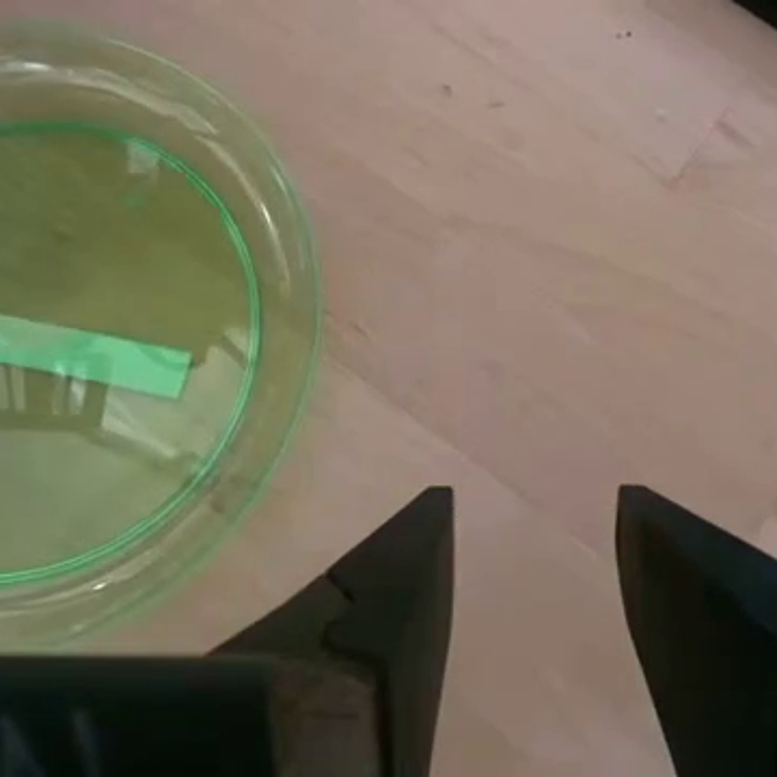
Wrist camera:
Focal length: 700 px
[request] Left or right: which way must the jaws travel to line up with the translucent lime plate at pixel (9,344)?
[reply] For the translucent lime plate at pixel (9,344), it's left.
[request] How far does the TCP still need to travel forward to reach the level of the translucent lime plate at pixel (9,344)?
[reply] About 7.2cm.
